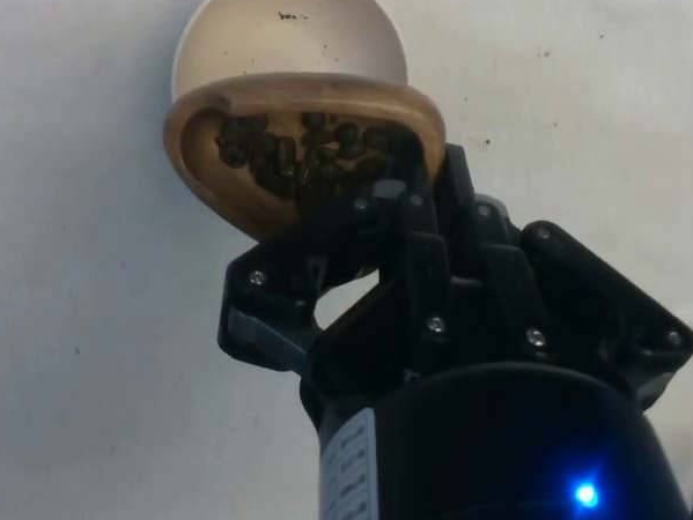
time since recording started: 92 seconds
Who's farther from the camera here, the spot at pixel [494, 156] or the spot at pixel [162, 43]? spot at pixel [494, 156]
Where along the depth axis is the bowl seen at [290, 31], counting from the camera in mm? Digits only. 388
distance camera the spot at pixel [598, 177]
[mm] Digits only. 466
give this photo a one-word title pouring
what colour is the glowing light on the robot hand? bright blue
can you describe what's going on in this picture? a black robotic hand is holding a wooden container with small dark bean-like pieces in it. it's over the edge of a pale round bowl on a light surface, with a few dark specks scattered around.
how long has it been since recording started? 92 seconds
